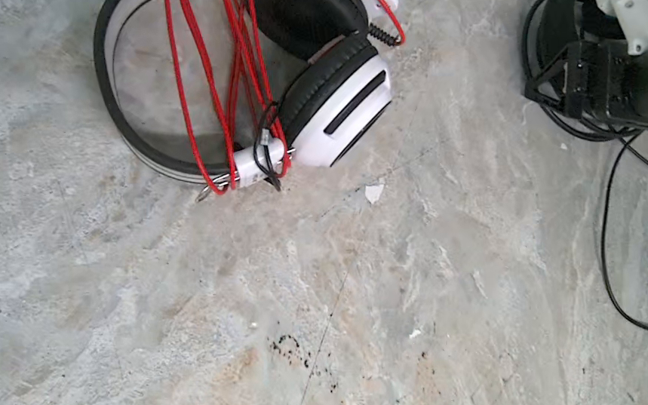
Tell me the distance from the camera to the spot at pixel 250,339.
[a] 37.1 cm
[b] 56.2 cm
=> a
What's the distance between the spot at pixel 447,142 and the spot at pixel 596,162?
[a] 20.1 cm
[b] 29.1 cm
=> a
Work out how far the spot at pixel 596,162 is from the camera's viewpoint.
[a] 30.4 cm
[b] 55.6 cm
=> b
